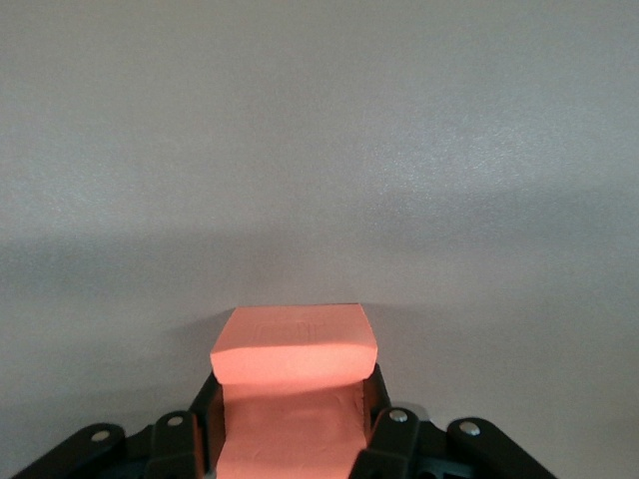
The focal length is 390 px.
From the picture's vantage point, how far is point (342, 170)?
0.193 metres

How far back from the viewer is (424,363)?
0.667ft

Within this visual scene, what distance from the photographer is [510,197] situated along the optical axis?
199 mm

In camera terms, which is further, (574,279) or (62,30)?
(574,279)

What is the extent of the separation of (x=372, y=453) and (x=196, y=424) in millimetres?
54

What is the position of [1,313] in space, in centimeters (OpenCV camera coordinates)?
(-15.7, 3.6, 18.8)

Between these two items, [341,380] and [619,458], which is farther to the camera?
[619,458]

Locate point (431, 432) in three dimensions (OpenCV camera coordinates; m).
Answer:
(0.033, 0.057, 0.114)

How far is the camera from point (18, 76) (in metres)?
0.180

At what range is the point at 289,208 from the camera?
0.193 metres

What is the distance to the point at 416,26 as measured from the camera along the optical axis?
0.624 feet

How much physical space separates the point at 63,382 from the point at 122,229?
8.4 cm

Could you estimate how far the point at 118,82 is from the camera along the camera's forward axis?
183mm

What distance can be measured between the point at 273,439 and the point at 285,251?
0.285ft

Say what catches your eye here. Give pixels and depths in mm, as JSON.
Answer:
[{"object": "orange block", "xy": [293, 385], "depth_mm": 136}]

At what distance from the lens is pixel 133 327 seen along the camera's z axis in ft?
0.630

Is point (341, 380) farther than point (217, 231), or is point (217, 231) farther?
point (217, 231)
